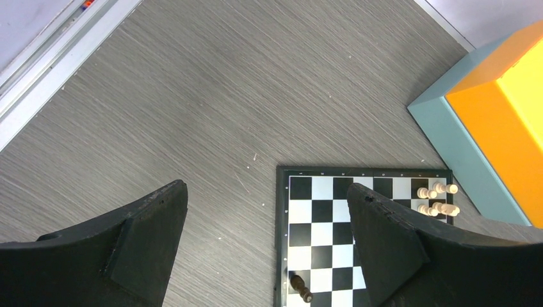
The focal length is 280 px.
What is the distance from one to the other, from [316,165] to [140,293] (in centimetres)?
32.7

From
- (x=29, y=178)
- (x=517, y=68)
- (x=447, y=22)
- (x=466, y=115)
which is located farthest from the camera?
(x=447, y=22)

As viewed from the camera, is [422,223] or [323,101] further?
[323,101]

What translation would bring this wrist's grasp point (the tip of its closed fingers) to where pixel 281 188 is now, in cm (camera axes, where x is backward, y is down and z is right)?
(-22.4, 2.8, 1.6)

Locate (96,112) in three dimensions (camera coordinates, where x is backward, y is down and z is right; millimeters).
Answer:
(-343, -53, -219)

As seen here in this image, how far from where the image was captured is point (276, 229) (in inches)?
14.86

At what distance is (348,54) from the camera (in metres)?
0.421

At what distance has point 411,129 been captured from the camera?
43.8 centimetres

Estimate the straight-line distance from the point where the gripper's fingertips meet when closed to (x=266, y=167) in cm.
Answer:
23.6

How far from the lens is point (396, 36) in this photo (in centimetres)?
44.0

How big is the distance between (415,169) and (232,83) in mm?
301

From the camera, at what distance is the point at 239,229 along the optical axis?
37.4 centimetres

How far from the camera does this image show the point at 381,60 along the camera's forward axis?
17.02 inches

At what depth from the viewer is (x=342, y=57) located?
16.48 inches

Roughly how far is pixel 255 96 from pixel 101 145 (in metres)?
0.208

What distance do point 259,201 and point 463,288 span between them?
0.328 m

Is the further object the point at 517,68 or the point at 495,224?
the point at 495,224

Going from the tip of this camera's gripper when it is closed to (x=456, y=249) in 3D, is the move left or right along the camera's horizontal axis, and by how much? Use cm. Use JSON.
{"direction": "right", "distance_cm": 4.5}

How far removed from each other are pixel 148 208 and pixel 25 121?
349 millimetres

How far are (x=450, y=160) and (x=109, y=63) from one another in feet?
1.665

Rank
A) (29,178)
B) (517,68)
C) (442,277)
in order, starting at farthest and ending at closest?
(29,178)
(517,68)
(442,277)

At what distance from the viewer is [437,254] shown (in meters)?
0.070

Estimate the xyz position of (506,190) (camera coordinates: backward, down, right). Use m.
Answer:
(-0.379, 0.049, 0.326)

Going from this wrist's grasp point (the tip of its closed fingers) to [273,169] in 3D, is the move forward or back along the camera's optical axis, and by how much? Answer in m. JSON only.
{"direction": "forward", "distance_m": 0.238}

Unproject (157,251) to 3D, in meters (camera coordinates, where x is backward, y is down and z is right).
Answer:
(-0.110, 0.038, -0.045)

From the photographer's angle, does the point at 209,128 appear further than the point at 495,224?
No

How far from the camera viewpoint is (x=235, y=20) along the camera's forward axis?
386mm
